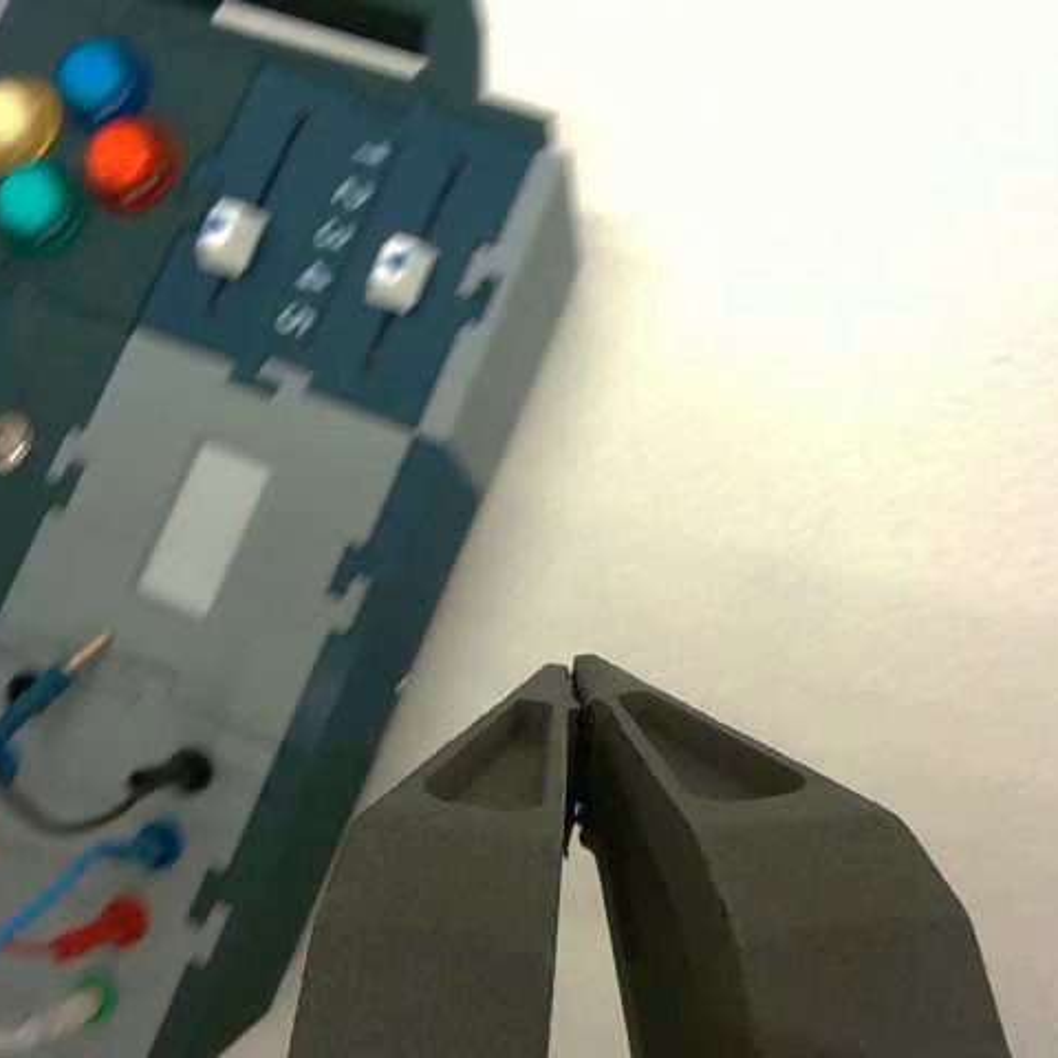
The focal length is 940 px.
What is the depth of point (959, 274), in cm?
34.4
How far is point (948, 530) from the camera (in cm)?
33.1
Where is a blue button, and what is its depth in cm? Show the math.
Pixel: (100, 71)
Edges: (64, 100), (141, 62)
Apparent size = √((141 - 64)² + (100 - 62)²) = 86 px
True size ≈ 2.7 cm
Depth = focal length · true size / apparent size = 940 · 2.7 / 86 = 29.5 cm
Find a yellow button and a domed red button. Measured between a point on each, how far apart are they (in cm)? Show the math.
Yellow button: at (14, 111), depth ≈ 29.9 cm
Domed red button: at (131, 159), depth ≈ 28.8 cm
Difference in the image plane ≈ 4.7 cm
Depth difference = 29.9 - 28.8 = 1.1 cm
Straight-line distance = √(difference in the image plane² + depth difference²) = √(4.7² + 1.1²) = 4.8 cm
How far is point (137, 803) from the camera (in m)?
0.27
